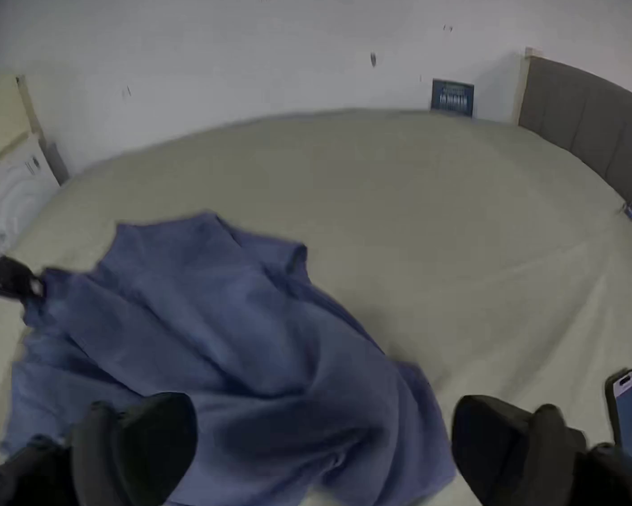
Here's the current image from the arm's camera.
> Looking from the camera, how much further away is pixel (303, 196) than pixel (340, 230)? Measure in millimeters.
Around 62 millimeters, I think.
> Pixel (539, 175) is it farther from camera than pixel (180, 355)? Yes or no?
Yes
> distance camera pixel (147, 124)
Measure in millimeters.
The camera is 854 millimeters from pixel (147, 124).
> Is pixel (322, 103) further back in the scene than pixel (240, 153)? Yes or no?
Yes
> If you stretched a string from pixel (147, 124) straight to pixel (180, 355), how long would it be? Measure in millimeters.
It comes to 1105 millimeters.
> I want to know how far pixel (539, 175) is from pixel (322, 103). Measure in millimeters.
Roughly 740 millimeters in a straight line.
